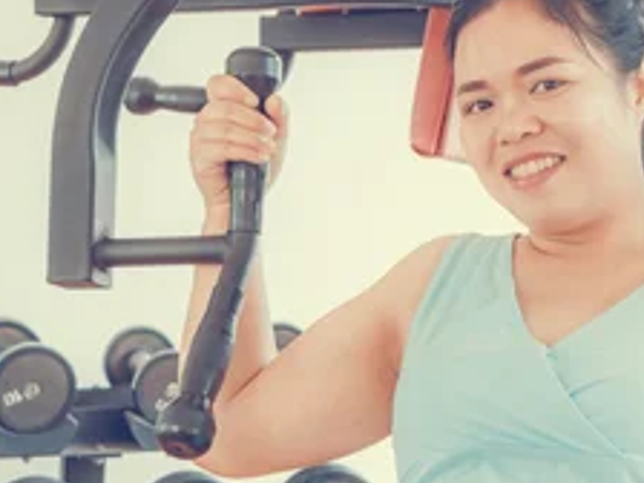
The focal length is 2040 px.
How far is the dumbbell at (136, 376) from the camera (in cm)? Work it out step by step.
Edges: (141, 326), (142, 422)
Actual span ≈ 16.6 cm
Span in the image = sqrt((142 - 141)^2 + (422 - 326)^2) = 96 px
Distance = focal length * actual span / span in the image = 2040 * 16.6 / 96 = 352.8 cm
